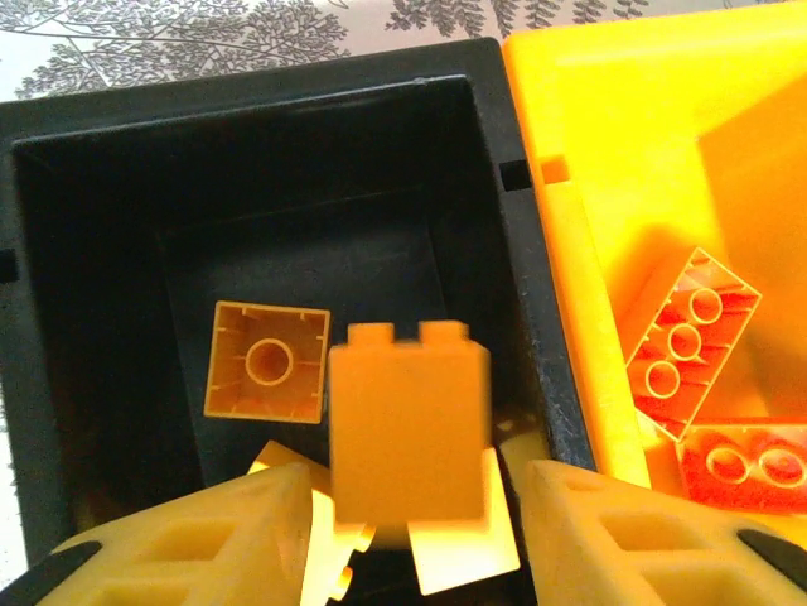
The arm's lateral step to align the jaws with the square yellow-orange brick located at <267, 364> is 0.042 meters left.
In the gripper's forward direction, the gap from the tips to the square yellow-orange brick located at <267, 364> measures 0.049 meters.
